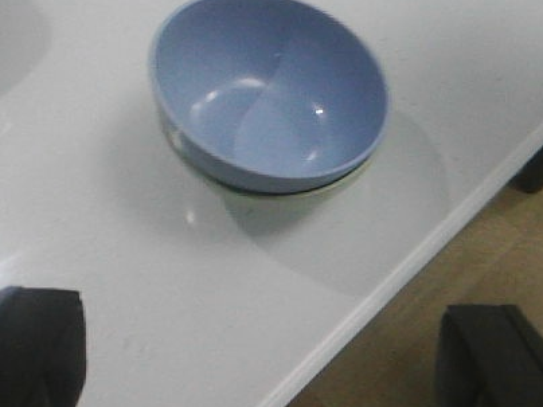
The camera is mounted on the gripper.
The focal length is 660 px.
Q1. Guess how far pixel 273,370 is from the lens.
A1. 35.9 centimeters

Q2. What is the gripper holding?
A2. The gripper isn't holding anything.

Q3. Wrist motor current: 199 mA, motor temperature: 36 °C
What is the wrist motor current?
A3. The wrist motor current is 199 mA.

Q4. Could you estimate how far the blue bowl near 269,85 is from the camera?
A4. 42.1 centimeters

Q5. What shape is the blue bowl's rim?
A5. Round

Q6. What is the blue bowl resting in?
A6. The blue bowl is resting in another, paler bowl.

